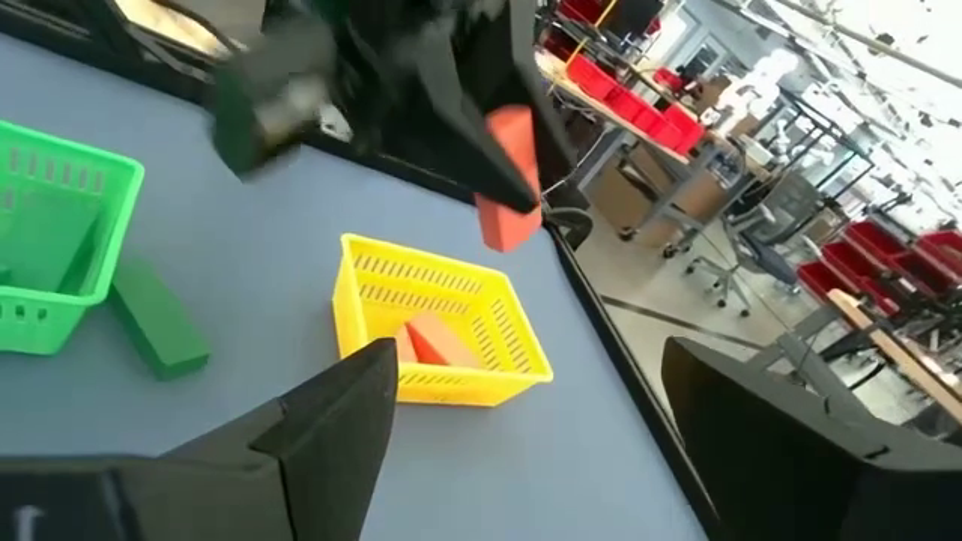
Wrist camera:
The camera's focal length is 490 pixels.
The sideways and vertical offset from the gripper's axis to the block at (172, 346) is 17.4 centimeters to the left and 6.9 centimeters down.
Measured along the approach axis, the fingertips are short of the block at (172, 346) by 12.9 centimeters.
